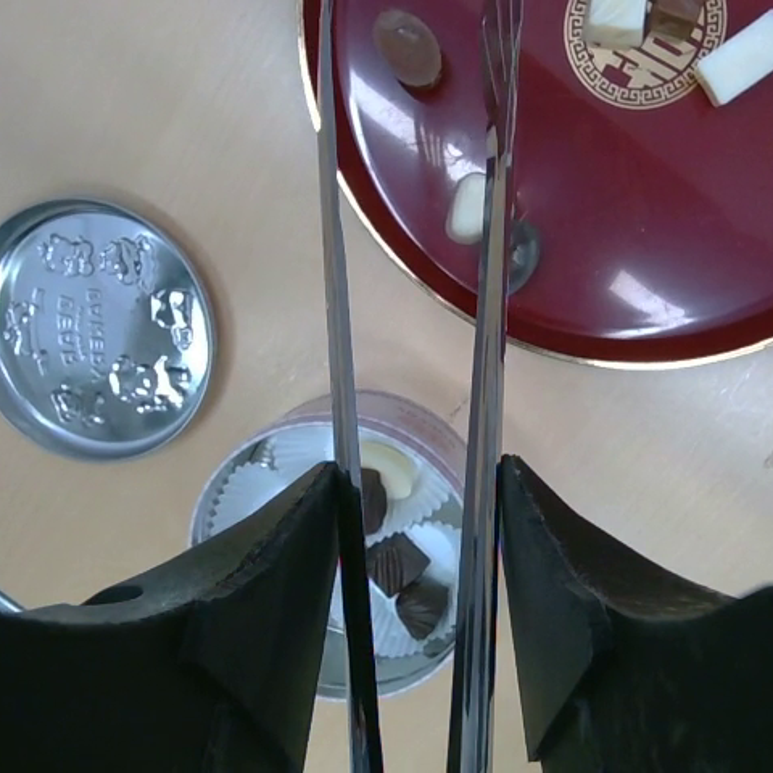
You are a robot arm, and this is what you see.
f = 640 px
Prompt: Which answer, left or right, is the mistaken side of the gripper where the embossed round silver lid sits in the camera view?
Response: Right

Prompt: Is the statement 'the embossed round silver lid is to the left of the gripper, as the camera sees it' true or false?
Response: True

